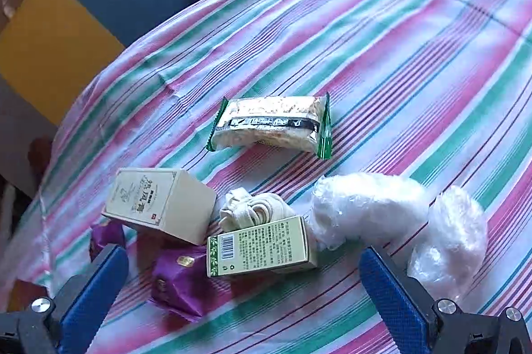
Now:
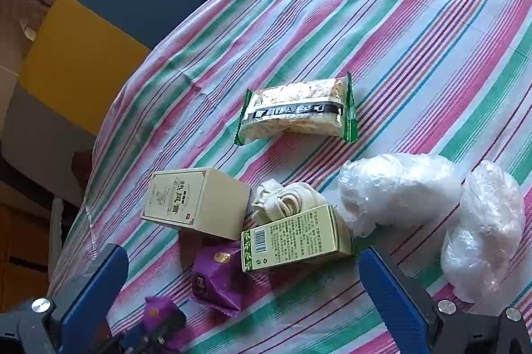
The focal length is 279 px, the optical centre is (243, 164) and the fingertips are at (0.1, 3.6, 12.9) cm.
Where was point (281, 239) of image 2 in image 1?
[249, 246]
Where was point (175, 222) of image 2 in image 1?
[139, 221]
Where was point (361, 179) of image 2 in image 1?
[336, 194]
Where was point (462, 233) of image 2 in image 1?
[429, 250]
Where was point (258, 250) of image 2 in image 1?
[225, 256]
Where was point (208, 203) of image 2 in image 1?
[175, 205]
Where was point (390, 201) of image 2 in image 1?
[363, 216]
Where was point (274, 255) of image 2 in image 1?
[242, 262]
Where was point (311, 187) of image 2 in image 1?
[281, 199]
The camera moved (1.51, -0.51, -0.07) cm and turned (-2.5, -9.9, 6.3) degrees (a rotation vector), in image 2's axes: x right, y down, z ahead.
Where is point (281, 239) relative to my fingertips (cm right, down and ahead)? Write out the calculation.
In image 1: (249, 246)
Lens distortion: small
With the camera's turn undone = (249, 246) rotated by (2.5, 9.9, -6.3) degrees = (306, 231)
Parallax in x = 306 - 281 = 25 px
Pixels from centre = 306 - 243 = 63 px
Depth = (focal length * move right - pixels from centre * move ahead) / parallax = (279 * 1.51 - 63 * (-0.07)) / 25 = (421.29 - (-4.41)) / 25 = 425.7 / 25 = 17.0 cm
Right of the camera ≈ 2.4 cm
Down from the camera ≈ 4.7 cm
From the fingertips = (right, down, depth) - fingertips = (2.4, 4.7, 17.0) - (0.1, 3.6, 12.9) = (2.3, 1.1, 4.1) cm
Would the fingertips close on that exact spot? no
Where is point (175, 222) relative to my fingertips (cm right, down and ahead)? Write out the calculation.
In image 1: (139, 221)
Lens distortion: too large to triangulate
Depth ≈ 22.4 cm
Right of the camera ≈ -5.6 cm
Down from the camera ≈ 4.8 cm
From the fingertips = (right, down, depth) - fingertips = (-5.6, 4.8, 22.4) - (0.1, 3.6, 12.9) = (-5.7, 1.2, 9.5) cm
Would the fingertips close on that exact spot? no
